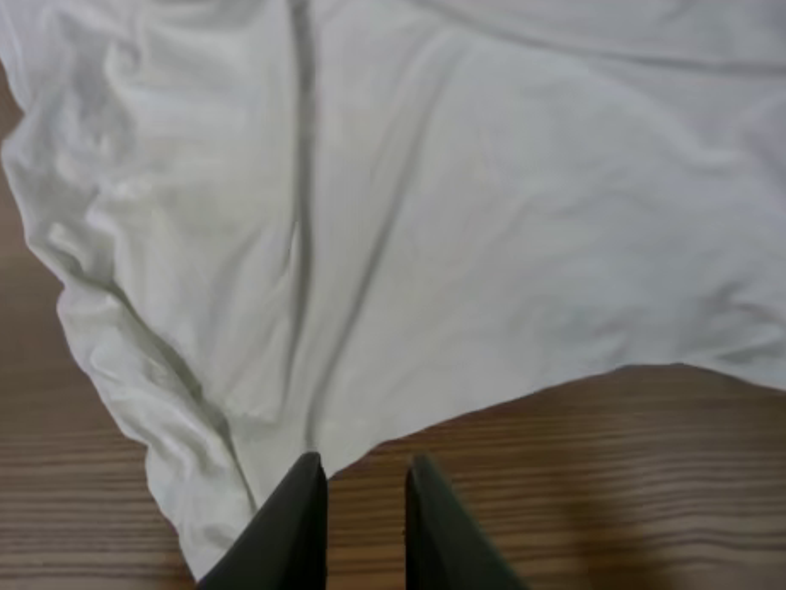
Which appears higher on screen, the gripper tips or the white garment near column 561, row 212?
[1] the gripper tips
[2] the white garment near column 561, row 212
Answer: 2
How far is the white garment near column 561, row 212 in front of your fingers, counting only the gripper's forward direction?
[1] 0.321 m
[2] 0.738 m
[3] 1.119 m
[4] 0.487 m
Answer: 1
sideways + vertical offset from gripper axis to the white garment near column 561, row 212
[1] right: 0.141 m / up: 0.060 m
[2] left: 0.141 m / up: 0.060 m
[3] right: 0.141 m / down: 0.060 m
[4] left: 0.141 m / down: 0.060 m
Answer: 3
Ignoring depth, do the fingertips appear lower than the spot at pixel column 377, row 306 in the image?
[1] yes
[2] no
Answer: 1
